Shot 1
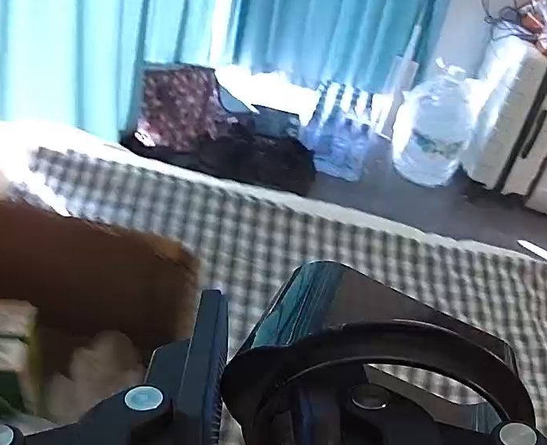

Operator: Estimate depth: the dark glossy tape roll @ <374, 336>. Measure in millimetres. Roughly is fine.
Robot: 92 mm
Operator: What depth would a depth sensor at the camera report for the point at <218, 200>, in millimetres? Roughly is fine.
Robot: 527 mm
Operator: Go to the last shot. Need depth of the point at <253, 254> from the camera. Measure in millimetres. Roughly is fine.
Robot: 497 mm
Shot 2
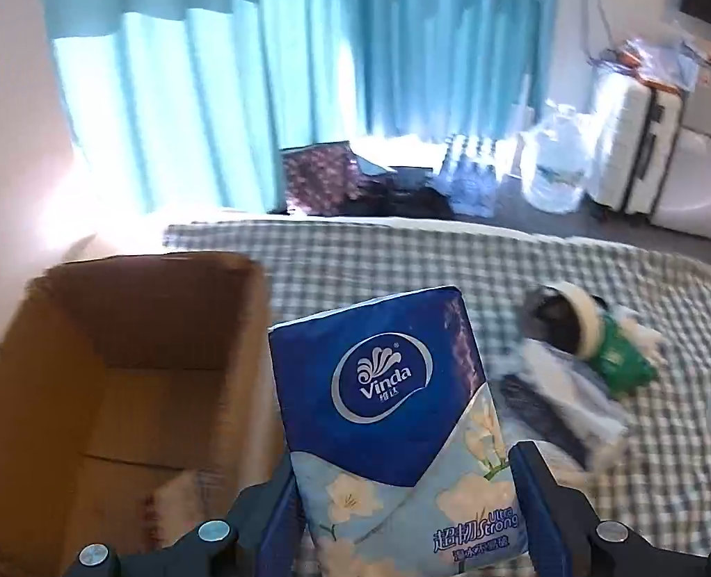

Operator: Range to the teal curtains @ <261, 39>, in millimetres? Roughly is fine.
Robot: 1078 mm
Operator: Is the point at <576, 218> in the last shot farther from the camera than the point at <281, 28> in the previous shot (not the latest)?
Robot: no
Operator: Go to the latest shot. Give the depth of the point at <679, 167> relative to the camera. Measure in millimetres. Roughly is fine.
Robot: 1322 mm
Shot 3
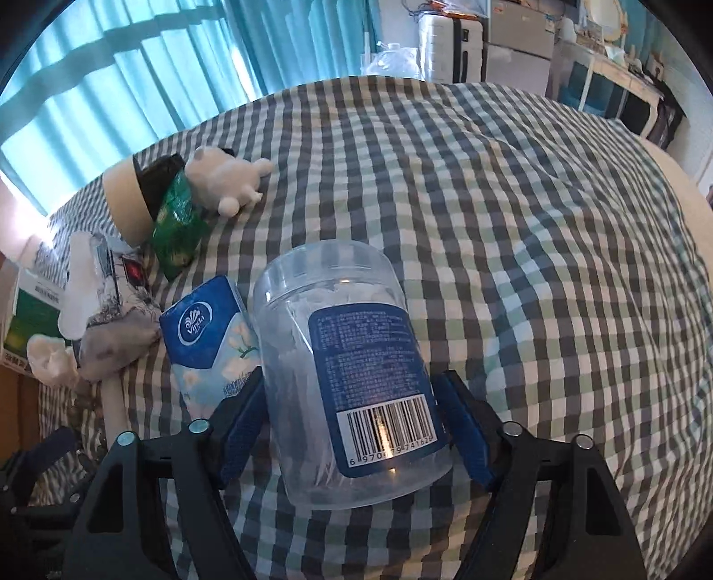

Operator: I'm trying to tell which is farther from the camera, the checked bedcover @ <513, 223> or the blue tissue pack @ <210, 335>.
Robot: the checked bedcover
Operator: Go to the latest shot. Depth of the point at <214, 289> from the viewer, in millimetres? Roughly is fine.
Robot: 126 mm
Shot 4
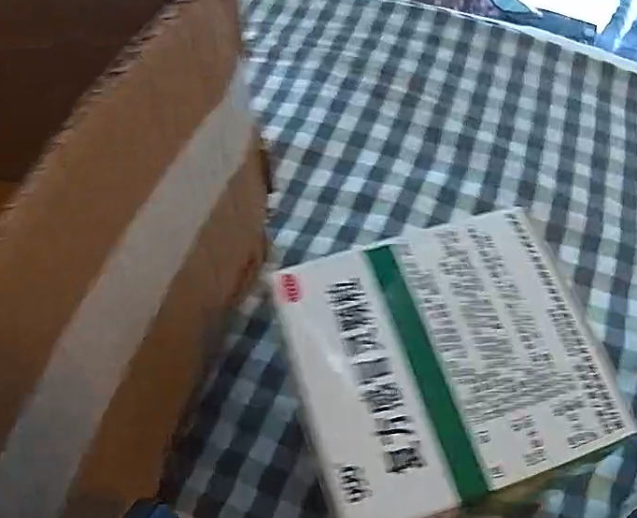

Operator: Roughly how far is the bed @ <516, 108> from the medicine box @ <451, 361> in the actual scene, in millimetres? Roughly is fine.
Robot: 224 mm
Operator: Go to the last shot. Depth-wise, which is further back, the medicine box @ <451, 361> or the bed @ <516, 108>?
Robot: the bed
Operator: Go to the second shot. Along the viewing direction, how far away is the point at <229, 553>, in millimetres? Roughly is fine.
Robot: 70 mm
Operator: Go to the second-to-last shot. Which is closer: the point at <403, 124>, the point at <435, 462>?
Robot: the point at <435, 462>
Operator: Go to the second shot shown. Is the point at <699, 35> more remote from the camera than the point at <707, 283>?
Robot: yes
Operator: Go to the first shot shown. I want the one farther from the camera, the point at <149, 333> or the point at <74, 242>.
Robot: the point at <149, 333>
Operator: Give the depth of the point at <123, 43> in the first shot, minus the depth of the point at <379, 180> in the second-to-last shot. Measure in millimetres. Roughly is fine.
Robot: 971 mm
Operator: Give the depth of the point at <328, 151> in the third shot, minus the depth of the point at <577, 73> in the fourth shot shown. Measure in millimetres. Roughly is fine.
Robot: -121 mm
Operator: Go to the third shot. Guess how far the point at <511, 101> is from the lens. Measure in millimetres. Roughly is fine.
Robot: 197 mm
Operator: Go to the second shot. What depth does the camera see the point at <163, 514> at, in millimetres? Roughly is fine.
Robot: 255 mm
